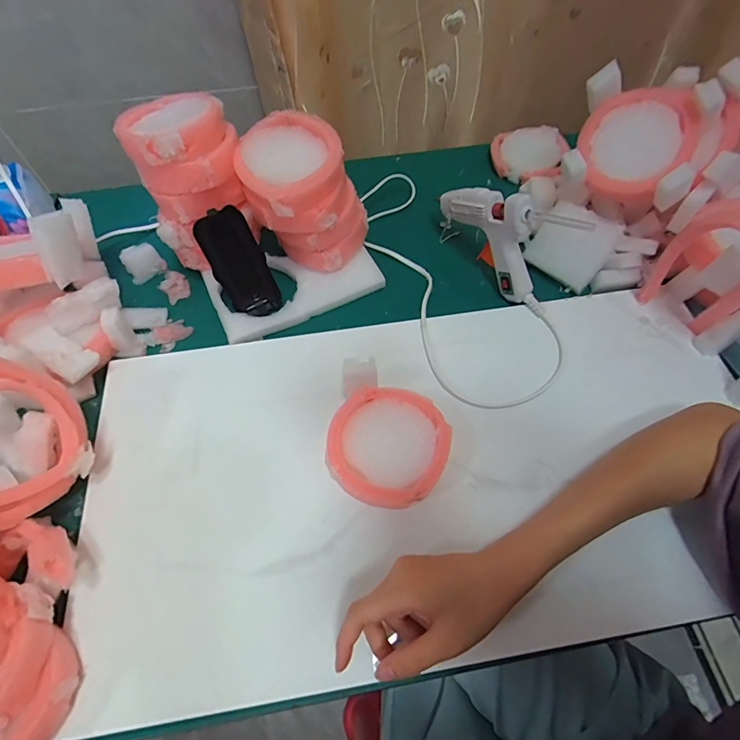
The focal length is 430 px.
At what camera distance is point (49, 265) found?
0.373 m

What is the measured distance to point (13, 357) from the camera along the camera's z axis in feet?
1.136

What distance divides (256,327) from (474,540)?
0.288 metres

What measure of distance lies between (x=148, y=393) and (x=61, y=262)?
0.447 ft

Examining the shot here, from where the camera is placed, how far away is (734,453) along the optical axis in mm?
293

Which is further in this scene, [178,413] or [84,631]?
[178,413]

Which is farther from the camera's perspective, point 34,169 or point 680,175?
point 34,169

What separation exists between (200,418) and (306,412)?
0.098 m

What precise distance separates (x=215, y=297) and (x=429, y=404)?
26.1 cm

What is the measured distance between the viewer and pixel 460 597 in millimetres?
266

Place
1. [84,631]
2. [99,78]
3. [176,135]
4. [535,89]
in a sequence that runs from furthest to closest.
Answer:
[535,89] > [99,78] > [176,135] > [84,631]

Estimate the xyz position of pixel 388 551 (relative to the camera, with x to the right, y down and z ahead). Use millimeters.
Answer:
(14, 142, 333)

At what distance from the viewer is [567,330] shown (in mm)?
432

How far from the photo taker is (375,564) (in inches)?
13.02

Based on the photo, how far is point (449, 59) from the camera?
61.3cm

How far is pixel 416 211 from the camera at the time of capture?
555 millimetres

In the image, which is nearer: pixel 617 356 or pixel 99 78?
pixel 617 356

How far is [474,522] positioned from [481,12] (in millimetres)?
653

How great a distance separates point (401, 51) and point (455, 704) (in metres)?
0.788

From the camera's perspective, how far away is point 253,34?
50.2cm

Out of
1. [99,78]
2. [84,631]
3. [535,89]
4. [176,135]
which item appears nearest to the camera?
[84,631]

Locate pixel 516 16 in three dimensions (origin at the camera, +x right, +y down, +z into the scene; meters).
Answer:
(0.201, -0.484, 0.583)

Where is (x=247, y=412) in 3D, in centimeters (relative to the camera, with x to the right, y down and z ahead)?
(-11.3, 3.9, 39.2)
